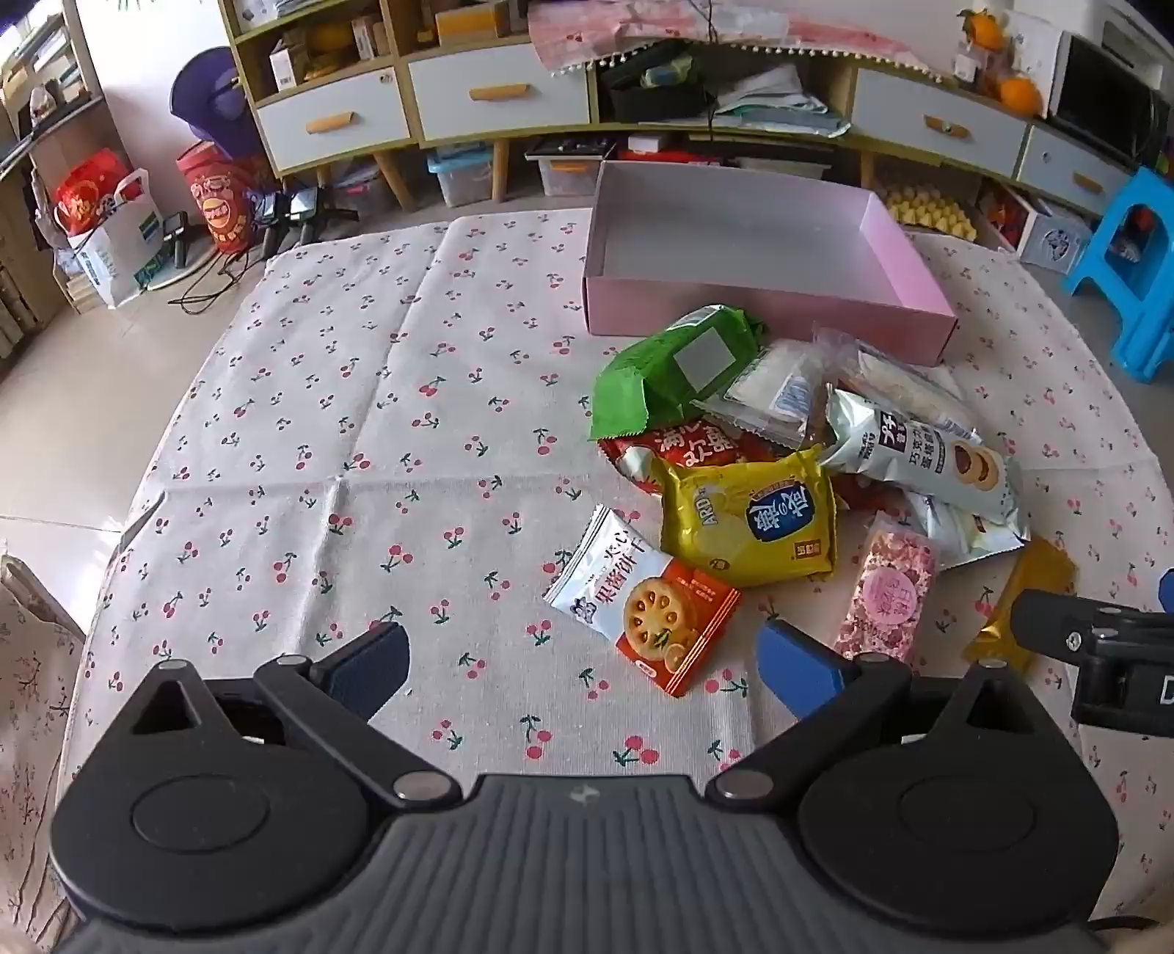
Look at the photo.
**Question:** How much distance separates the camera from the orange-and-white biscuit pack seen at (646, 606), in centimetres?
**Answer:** 21.6 centimetres.

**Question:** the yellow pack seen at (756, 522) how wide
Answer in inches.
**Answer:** 2.1 inches.

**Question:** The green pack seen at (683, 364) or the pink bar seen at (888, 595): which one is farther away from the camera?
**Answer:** The green pack.

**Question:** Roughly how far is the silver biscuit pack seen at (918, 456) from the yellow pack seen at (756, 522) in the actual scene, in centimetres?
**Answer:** 8.6 centimetres.

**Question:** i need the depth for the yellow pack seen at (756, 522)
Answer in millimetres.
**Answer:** 228 millimetres.

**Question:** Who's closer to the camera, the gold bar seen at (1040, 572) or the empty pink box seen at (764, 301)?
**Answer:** The gold bar.

